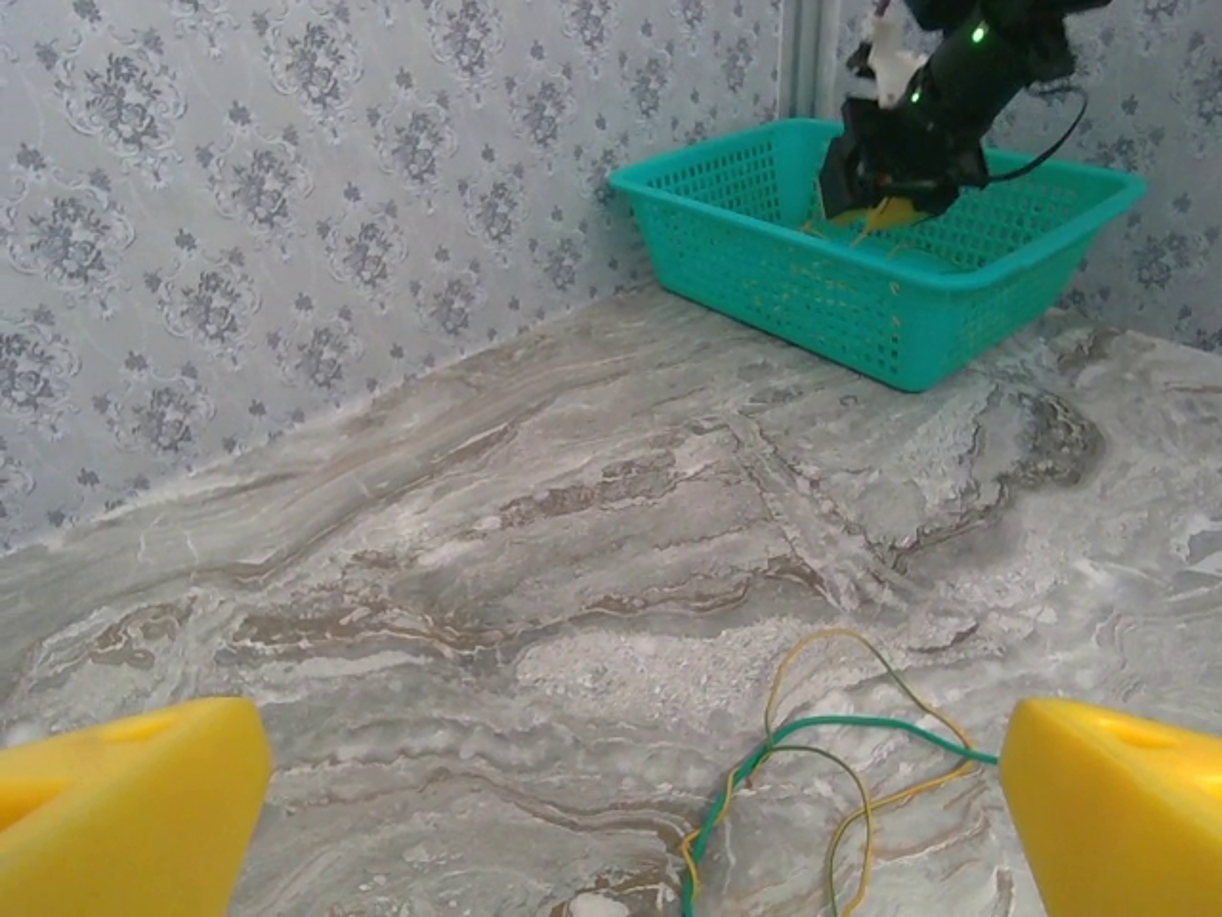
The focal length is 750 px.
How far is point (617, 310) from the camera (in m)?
0.68
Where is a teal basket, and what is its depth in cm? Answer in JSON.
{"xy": [902, 304], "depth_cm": 47.7}
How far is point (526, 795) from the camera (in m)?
0.31
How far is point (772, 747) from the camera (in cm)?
32.1
